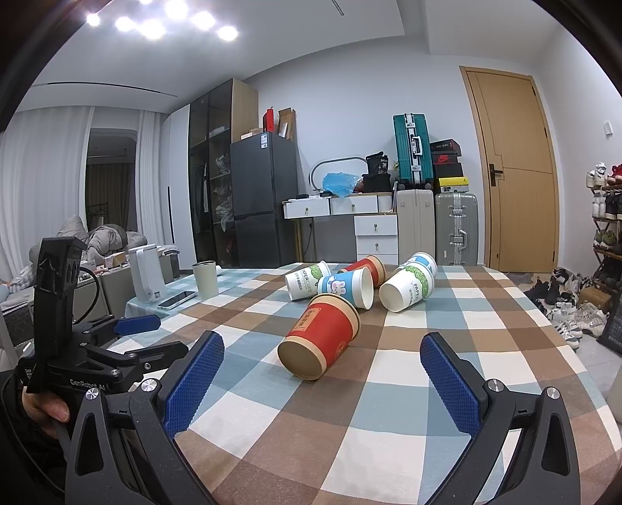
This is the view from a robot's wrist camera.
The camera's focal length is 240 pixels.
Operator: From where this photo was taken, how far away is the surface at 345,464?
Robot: The camera is 13.0 cm from the surface at 345,464.
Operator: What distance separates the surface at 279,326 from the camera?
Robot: The camera is 36.8 cm from the surface at 279,326.
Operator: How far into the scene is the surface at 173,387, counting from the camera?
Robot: 6.4 cm from the camera.
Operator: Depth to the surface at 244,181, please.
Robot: The depth is 217.3 cm.
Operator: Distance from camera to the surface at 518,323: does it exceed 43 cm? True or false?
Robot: false
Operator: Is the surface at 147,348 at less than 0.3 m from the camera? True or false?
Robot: true
